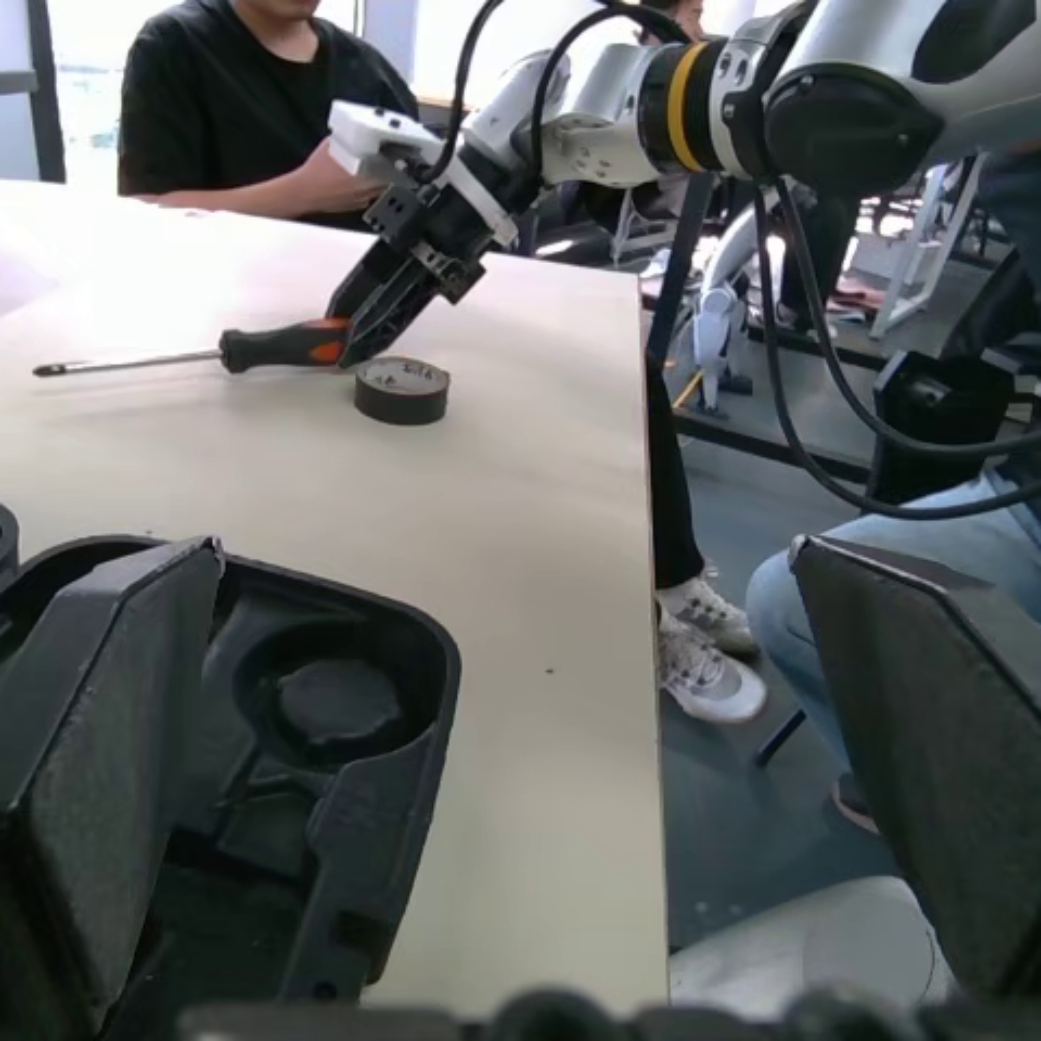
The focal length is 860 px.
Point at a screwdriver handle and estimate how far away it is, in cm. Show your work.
Location: (313, 345)
Opposite edges: (222, 355), (345, 340)
Size in pixels = √((345 − 222)² + (355 − 340)²) = 124 px
True size ≈ 6.8 cm
Distance from the camera = focal length × true size ÷ size in pixels = 860 × 6.8 ÷ 124 = 47.2 cm
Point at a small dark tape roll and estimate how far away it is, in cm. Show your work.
Location: (400, 391)
Opposite edges: (356, 391), (447, 391)
Size in pixels = 447 − 356 = 91 px
True size ≈ 4.7 cm
Distance from the camera = focal length × true size ÷ size in pixels = 860 × 4.7 ÷ 91 = 44.4 cm
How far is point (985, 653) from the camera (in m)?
0.07
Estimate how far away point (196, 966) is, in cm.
18.1
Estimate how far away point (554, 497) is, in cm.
39.8
